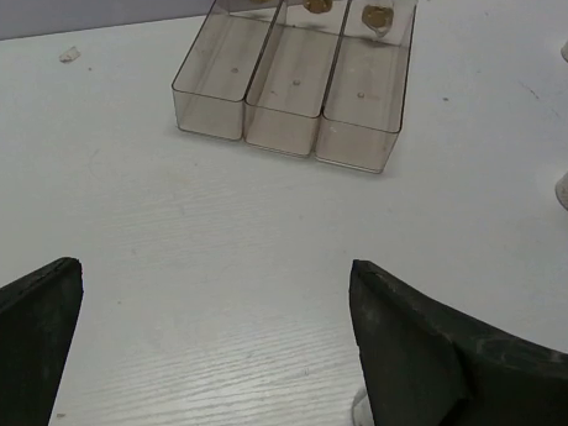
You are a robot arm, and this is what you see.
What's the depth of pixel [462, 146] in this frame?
Pixel [462, 146] sits about 22.2in away.
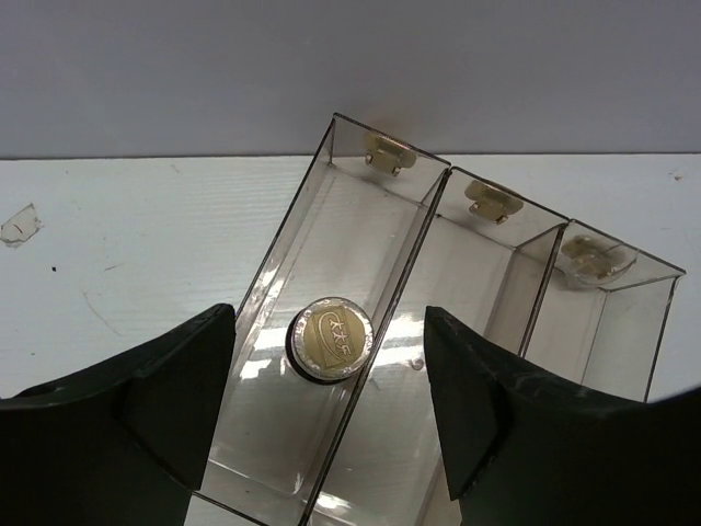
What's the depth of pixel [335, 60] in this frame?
Pixel [335, 60] sits about 9.1in away.
